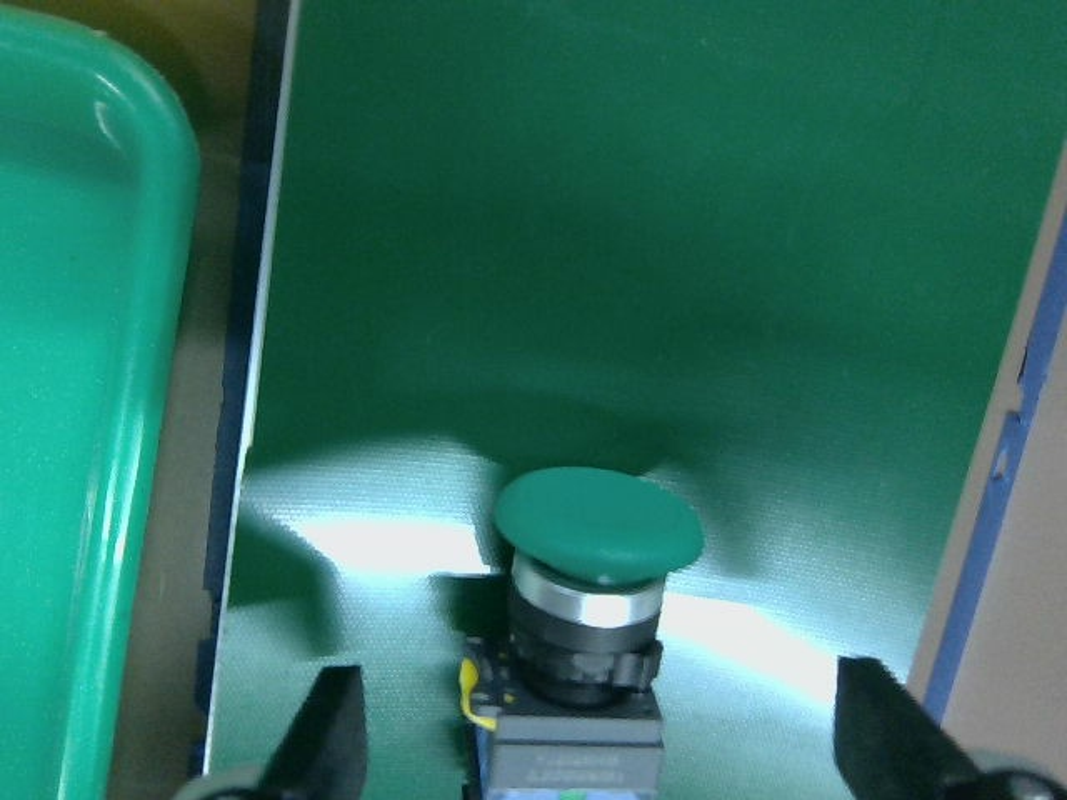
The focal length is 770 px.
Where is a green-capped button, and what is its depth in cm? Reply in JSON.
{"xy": [602, 525], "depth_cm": 14.2}
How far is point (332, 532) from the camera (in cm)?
15.1
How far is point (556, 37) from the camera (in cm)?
13.8
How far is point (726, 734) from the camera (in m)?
0.173
